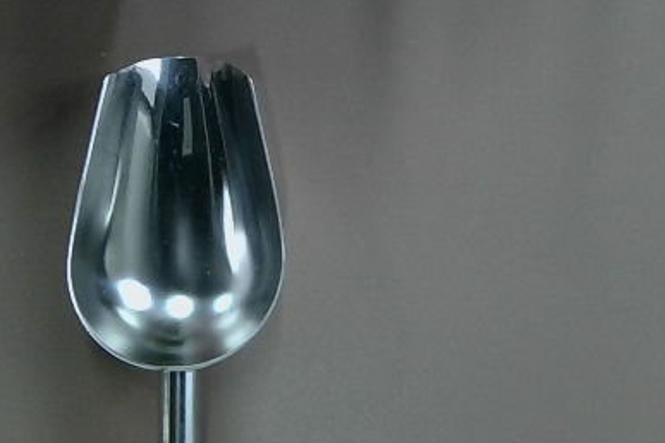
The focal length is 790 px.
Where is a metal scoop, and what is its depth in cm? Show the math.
Position in the image: (176, 258)
Edge pixels: (74, 302), (254, 334)
Apparent size = √((254 − 74)² + (334 − 302)²) = 183 px
True size ≈ 8.1 cm
Depth = focal length × true size ÷ apparent size = 790 × 8.1 ÷ 183 = 35.0 cm
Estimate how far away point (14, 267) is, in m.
0.395
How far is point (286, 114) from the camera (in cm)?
39.3
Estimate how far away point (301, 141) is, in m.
0.395
